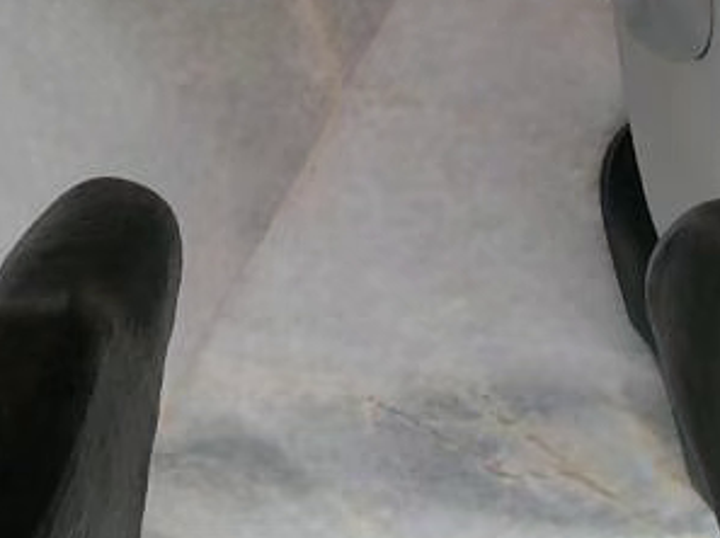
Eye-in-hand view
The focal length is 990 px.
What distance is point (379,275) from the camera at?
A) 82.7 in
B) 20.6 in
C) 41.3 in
B
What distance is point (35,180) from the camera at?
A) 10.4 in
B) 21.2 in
B
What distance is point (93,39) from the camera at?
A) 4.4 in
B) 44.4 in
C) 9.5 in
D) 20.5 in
D
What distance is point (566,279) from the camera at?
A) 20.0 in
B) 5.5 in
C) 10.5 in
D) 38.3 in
A
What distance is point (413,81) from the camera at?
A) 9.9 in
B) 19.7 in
B
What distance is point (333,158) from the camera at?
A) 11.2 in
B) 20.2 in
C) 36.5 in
B
